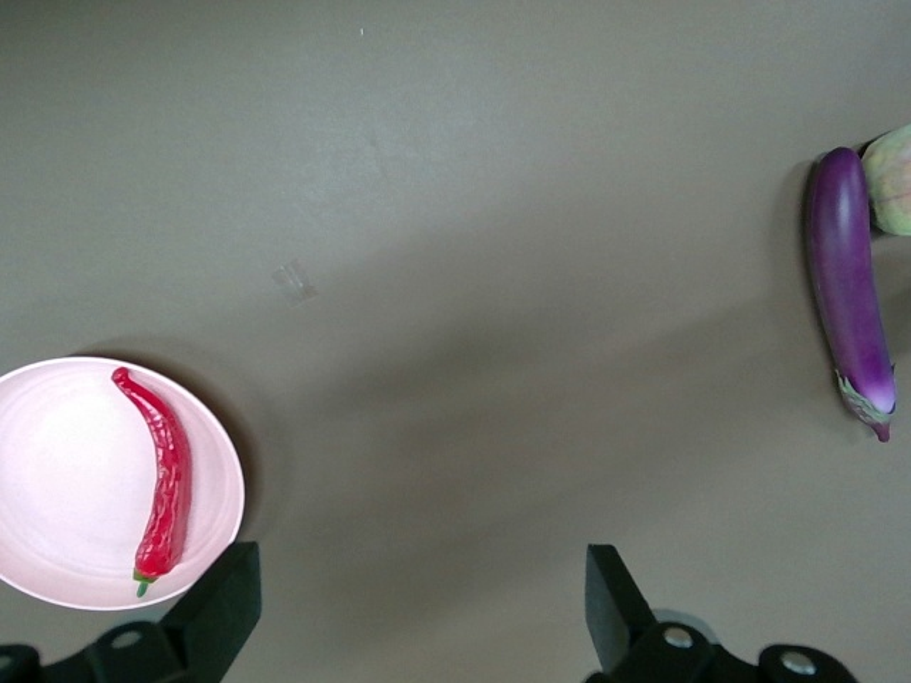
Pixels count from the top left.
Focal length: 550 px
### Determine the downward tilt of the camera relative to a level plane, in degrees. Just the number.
75

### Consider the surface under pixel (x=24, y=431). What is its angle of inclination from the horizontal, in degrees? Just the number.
10

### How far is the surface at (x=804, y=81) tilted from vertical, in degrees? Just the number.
90

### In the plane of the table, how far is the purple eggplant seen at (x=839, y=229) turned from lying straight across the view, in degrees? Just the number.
71

